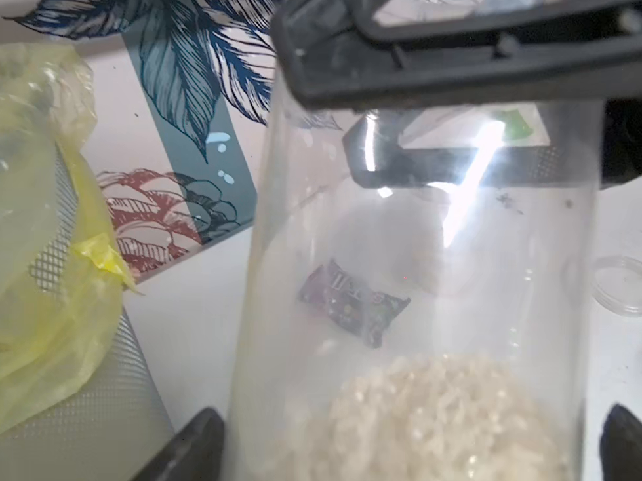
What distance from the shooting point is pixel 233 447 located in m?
0.085

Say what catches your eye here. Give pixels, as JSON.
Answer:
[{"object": "jar", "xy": [416, 232]}, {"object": "rice", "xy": [416, 457]}]

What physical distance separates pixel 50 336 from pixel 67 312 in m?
0.013

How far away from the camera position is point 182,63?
53.5cm

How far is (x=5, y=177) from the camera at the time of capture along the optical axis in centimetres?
17.7

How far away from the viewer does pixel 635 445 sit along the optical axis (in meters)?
0.077

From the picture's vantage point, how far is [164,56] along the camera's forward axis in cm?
52.3

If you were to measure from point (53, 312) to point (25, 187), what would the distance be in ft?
0.181

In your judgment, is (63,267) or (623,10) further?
(63,267)

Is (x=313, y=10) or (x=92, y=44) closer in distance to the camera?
(x=313, y=10)

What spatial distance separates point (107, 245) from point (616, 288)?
0.441 meters

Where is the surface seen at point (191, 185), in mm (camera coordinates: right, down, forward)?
(-158, -70, 604)

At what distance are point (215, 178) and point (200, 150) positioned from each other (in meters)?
0.041

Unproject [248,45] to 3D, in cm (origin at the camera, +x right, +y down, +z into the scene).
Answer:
(-8.9, -23.2, 56.1)

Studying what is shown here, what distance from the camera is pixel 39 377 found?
205 millimetres

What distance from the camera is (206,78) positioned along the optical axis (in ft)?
1.819

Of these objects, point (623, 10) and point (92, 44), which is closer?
point (623, 10)

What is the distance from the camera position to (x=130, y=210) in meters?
0.581
